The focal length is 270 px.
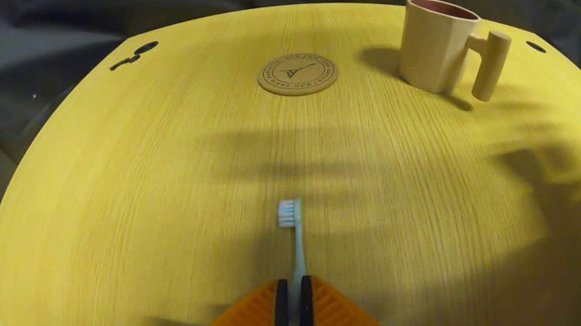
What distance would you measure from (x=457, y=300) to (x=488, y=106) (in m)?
0.229

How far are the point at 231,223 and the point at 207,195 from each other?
0.036 m

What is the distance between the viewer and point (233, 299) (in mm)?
145

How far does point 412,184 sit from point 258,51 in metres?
0.302

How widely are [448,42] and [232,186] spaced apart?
0.821ft

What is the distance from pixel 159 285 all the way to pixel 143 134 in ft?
0.611

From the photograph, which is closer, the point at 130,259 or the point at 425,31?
the point at 130,259

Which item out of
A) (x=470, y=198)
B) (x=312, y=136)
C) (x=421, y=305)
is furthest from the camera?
(x=312, y=136)

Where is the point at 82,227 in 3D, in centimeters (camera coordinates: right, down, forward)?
(-20.2, 6.8, 18.6)

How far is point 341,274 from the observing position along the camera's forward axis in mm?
148

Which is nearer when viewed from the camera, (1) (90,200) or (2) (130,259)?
(2) (130,259)

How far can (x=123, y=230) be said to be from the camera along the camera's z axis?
0.183 meters

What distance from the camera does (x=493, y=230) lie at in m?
0.142

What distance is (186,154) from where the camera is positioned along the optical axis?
232mm

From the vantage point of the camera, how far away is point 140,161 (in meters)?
0.232

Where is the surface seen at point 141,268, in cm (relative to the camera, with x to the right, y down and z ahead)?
(-11.5, 9.0, 16.1)

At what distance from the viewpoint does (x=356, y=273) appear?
147mm

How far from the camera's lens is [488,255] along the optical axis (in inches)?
5.19

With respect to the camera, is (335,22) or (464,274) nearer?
(464,274)

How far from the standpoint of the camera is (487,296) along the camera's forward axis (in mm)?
114

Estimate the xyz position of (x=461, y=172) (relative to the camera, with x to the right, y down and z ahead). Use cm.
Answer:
(13.9, 0.8, 18.0)

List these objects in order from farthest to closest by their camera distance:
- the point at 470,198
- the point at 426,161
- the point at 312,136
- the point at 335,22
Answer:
the point at 335,22
the point at 312,136
the point at 426,161
the point at 470,198

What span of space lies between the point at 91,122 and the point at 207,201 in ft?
0.850
